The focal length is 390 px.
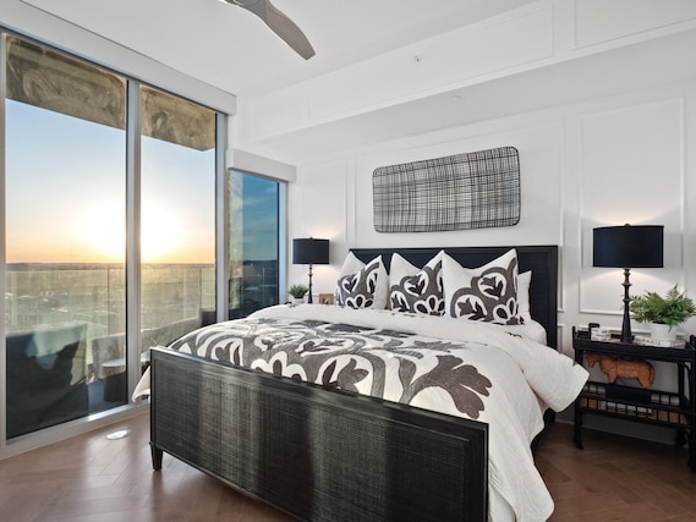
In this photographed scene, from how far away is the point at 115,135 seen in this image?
10.9ft

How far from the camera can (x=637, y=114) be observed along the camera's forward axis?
110 inches

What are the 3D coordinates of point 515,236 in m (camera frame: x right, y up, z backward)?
(1.46, 0.21, -3.32)

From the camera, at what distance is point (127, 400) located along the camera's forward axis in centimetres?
340

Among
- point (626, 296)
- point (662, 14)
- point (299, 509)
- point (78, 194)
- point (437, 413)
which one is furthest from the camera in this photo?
point (78, 194)

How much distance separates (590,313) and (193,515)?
117 inches

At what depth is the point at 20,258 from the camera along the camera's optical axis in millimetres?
2788

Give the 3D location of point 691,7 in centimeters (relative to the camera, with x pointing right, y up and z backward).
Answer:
(189, 139, -205)

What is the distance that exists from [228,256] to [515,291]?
2.85m

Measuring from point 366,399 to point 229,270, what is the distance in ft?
9.71

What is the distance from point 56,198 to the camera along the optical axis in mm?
2991

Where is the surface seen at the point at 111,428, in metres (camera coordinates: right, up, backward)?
(-1.85, -1.32, -3.12)

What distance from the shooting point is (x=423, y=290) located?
3205 mm

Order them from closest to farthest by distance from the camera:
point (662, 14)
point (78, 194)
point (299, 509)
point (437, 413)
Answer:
1. point (437, 413)
2. point (299, 509)
3. point (662, 14)
4. point (78, 194)

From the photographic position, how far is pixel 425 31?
9.46 feet

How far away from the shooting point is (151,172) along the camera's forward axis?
11.7ft

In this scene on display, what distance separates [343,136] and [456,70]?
140 cm

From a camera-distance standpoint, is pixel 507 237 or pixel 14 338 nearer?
pixel 14 338

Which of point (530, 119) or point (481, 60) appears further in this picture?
point (530, 119)

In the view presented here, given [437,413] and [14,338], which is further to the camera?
[14,338]

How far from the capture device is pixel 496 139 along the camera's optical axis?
3.43 m

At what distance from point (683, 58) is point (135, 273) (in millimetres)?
4271

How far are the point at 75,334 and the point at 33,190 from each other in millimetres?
1107
